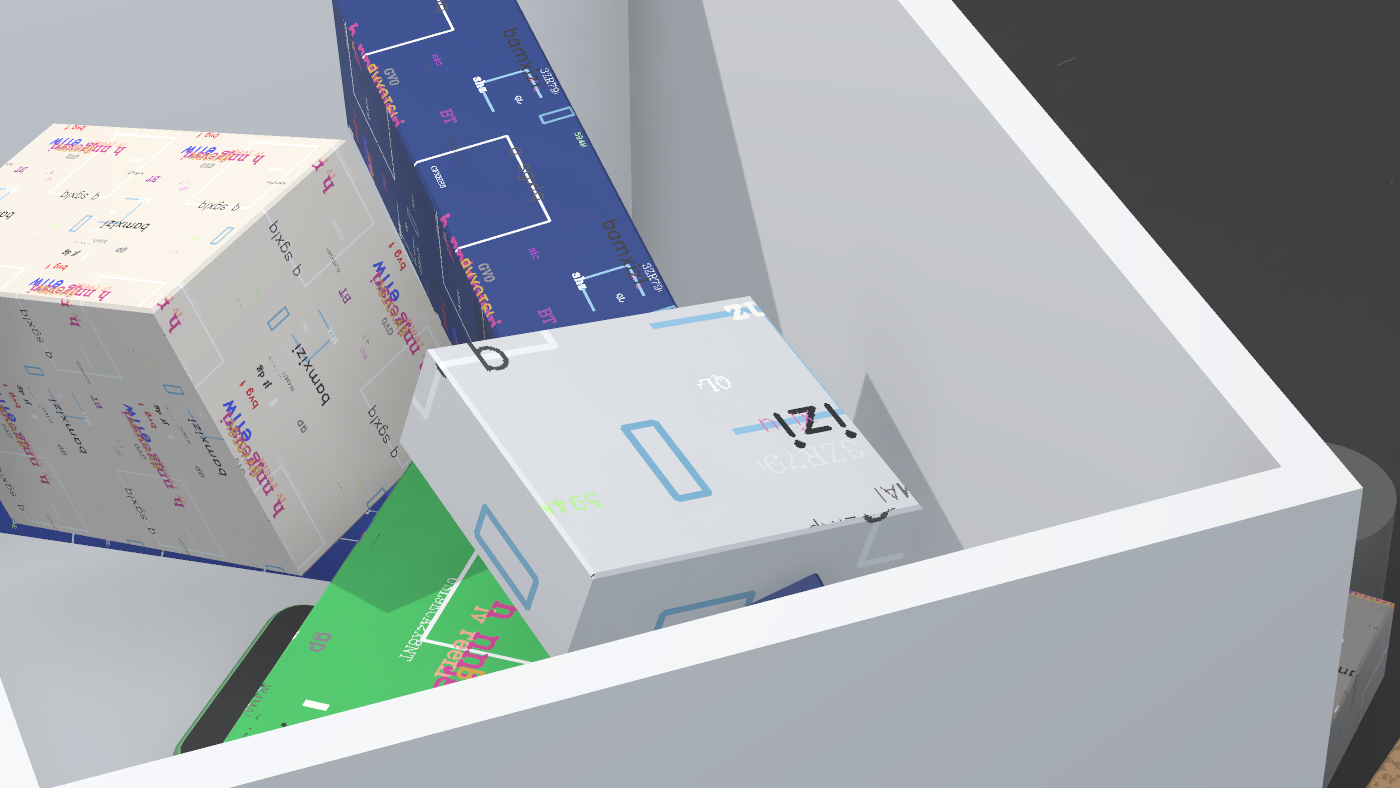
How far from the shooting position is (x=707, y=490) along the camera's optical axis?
75.2 cm

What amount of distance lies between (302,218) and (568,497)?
0.109m

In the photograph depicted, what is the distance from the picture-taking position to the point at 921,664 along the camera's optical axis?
670 millimetres

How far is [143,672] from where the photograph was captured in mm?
971

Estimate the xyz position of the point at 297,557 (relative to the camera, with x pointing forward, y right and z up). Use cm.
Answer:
(81.5, -8.9, -3.6)

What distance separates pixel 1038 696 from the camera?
68.7 cm

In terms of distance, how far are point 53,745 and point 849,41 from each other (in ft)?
0.920

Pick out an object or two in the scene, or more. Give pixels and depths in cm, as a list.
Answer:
- box (202, 342): 79.0 cm

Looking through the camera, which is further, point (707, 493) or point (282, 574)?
point (282, 574)

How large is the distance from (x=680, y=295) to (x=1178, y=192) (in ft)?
0.644

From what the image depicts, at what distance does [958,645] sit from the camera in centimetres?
67.1

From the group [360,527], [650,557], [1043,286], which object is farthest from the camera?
[360,527]

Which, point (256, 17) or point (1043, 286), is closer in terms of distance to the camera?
point (1043, 286)

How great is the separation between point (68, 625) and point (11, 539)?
4.1cm

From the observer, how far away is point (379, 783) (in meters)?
0.637

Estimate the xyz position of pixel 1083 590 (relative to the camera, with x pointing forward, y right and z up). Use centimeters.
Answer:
(67.5, 7.0, -3.6)

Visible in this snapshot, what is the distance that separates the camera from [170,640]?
0.981 m

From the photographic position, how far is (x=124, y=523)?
2.801ft
